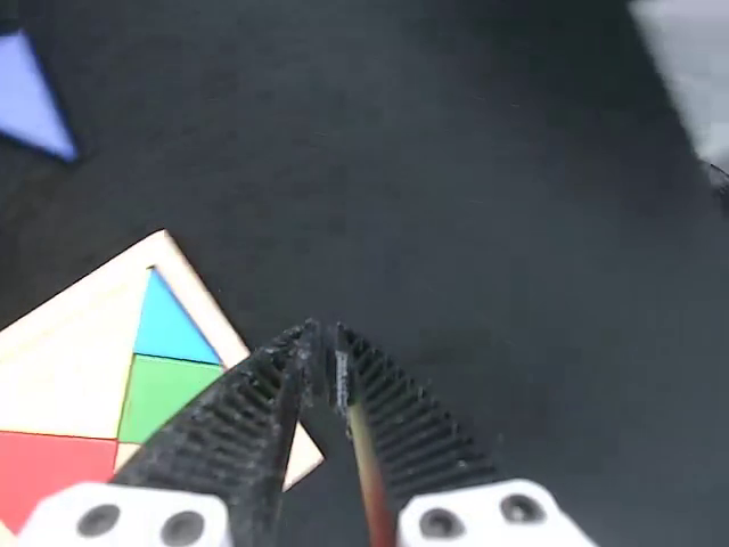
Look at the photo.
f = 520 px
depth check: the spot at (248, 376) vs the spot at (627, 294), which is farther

spot at (627, 294)

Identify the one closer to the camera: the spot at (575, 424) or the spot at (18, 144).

spot at (18, 144)

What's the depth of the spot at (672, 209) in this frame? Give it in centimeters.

29.9

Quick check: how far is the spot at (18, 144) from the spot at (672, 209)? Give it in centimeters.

32.9

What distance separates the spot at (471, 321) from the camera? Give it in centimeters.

26.2

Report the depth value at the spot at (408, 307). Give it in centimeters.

25.2

